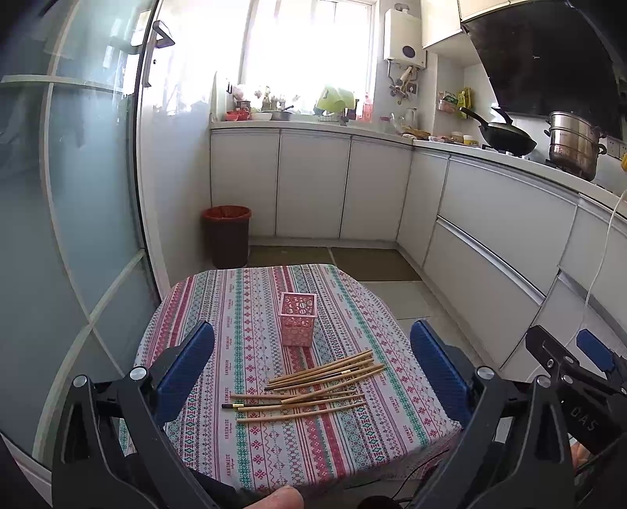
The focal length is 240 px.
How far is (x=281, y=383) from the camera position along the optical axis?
418 mm

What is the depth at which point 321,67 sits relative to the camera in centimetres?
152.4

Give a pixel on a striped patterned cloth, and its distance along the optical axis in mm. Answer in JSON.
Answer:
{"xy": [251, 313], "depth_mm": 593}

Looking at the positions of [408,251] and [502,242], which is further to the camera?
[408,251]

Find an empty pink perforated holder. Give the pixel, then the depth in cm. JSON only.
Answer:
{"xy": [298, 319], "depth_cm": 46.8}

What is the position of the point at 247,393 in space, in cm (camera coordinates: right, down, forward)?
(-12.4, 25.6, 38.7)

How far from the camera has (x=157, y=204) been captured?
2.153 feet

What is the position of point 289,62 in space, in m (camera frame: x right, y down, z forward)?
(-0.193, -1.568, 1.479)

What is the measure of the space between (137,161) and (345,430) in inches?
25.98

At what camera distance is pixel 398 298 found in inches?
44.85

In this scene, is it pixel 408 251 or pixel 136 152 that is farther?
pixel 408 251

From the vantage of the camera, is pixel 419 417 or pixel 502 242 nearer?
pixel 419 417

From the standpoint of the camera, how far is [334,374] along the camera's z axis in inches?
17.54

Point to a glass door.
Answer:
[71, 196]

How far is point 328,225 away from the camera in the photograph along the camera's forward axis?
148.5 cm

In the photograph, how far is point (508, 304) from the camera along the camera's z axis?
2.064ft

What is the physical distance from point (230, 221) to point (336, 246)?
726mm

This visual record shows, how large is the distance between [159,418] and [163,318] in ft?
1.827

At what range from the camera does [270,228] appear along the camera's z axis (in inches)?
57.21

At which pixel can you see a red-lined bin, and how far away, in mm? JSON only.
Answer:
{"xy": [227, 235], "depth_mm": 1146}

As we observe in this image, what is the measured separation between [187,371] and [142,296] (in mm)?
522
